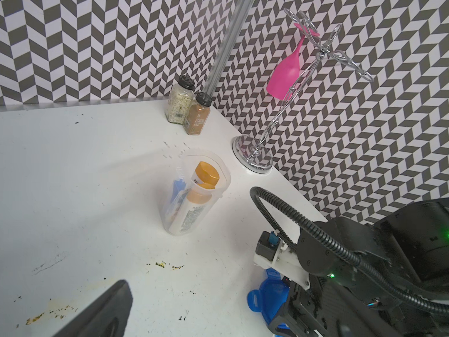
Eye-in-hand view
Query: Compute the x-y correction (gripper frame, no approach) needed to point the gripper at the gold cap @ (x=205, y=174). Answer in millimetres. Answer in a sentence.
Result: To center the gold cap @ (x=205, y=174) on the tool axis, the gripper moves 18 mm left and 52 mm down.
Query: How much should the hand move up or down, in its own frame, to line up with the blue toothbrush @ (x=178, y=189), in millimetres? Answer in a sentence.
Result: The TCP, moving up or down in gripper coordinates to center on the blue toothbrush @ (x=178, y=189), needs to go 69 mm down.
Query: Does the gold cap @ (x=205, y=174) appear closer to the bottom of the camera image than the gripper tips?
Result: No.
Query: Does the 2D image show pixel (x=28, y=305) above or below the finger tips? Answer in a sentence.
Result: Pixel (x=28, y=305) appears below the finger tips in the 2D image.
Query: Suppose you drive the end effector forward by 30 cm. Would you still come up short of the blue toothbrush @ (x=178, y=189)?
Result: no
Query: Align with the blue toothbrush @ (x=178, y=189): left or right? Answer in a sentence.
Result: With the gripper as reference, the blue toothbrush @ (x=178, y=189) sits to the left.
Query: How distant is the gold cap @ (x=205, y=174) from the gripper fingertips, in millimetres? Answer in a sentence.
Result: The distance from the fingertips to the gold cap @ (x=205, y=174) is 218 mm.
